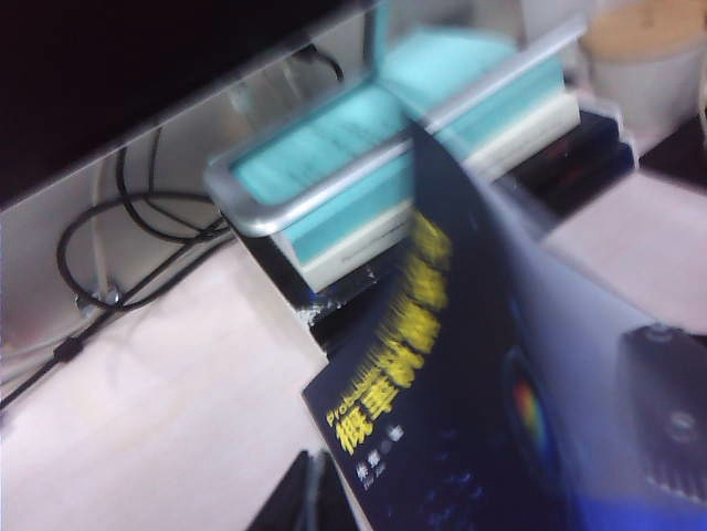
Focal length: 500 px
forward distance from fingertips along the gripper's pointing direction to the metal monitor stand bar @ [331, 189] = 25.8 cm
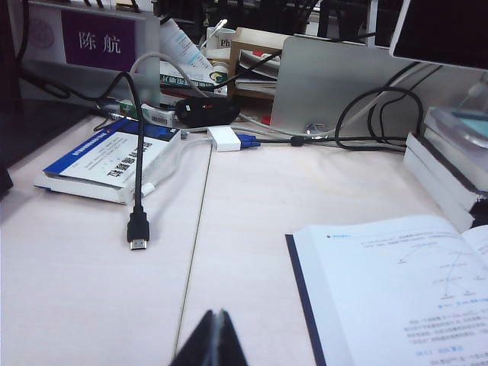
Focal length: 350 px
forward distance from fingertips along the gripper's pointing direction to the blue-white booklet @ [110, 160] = 31.8 cm
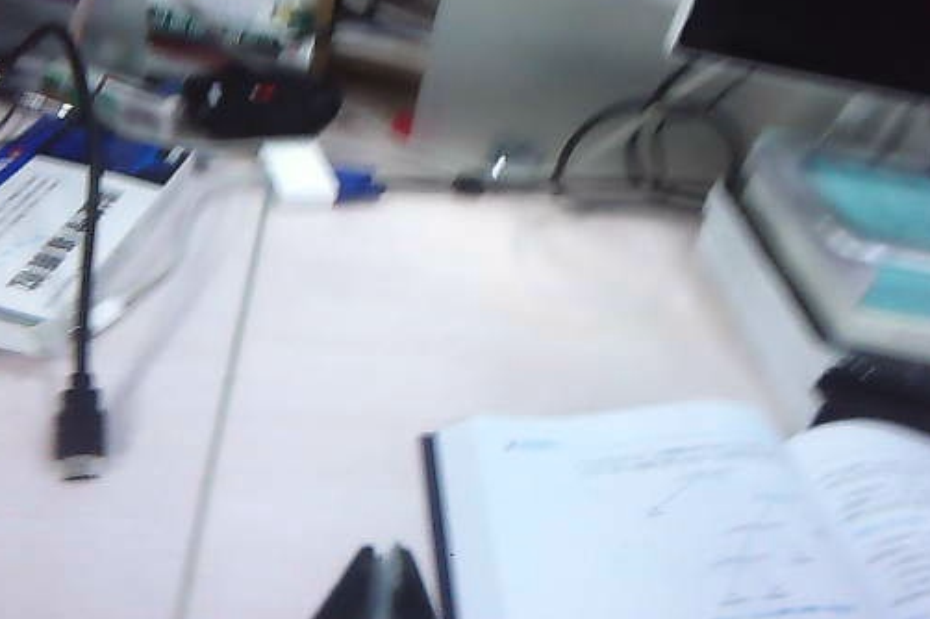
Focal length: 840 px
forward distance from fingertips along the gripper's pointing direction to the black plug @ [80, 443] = 20.5 cm
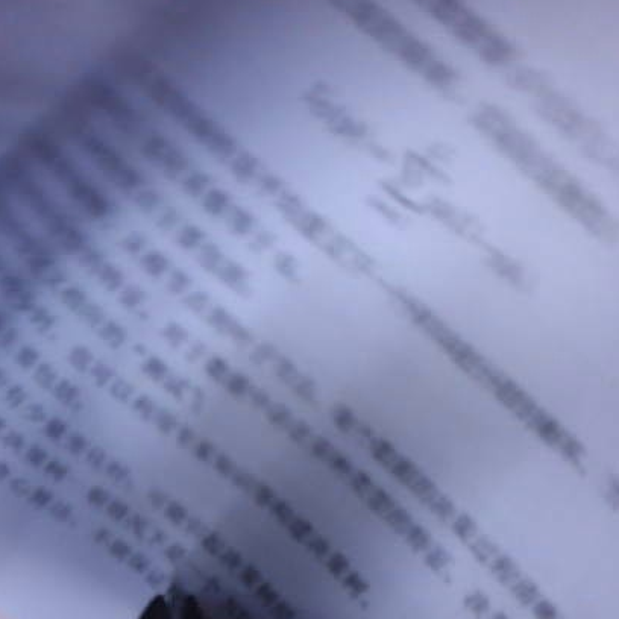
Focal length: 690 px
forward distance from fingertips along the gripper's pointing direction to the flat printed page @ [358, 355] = 1.9 cm
